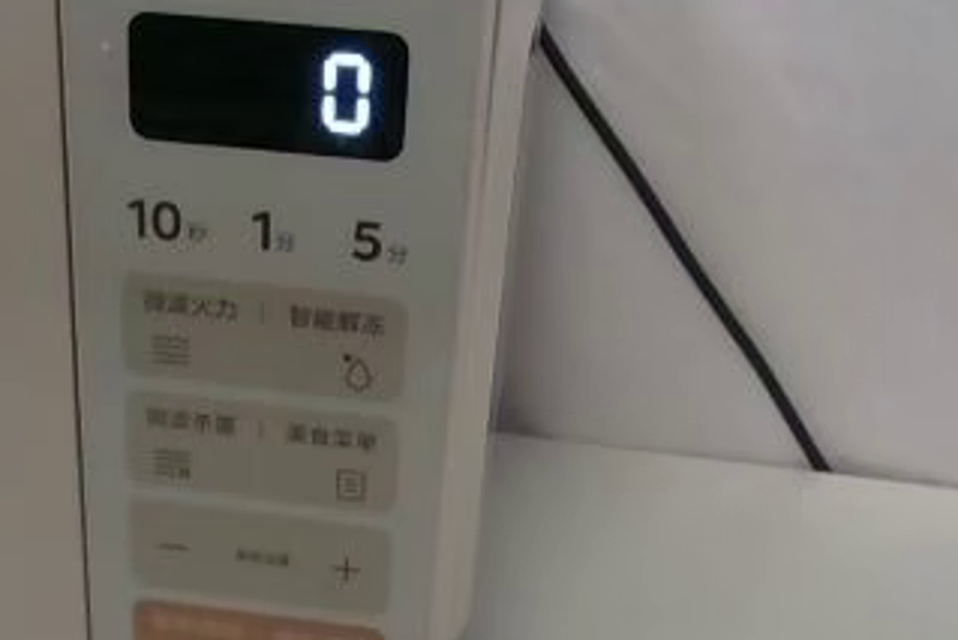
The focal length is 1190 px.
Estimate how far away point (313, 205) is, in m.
0.23
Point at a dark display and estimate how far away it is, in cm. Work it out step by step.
Pixel: (211, 79)
Edges: (129, 75), (405, 98)
Apparent size = sqrt((405 - 129)**2 + (98 - 75)**2) = 277 px
Actual size ~ 5.3 cm
Depth = focal length * actual size / apparent size = 1190 * 5.3 / 277 = 22.8 cm
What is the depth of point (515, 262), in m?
0.56
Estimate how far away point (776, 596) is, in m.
0.47
